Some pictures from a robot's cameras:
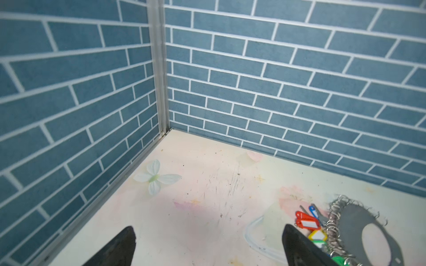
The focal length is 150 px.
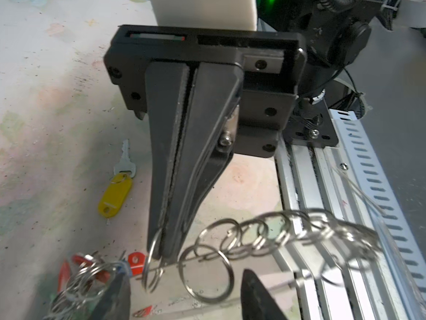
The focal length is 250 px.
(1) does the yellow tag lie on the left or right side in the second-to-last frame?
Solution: right
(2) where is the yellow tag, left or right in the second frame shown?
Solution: left
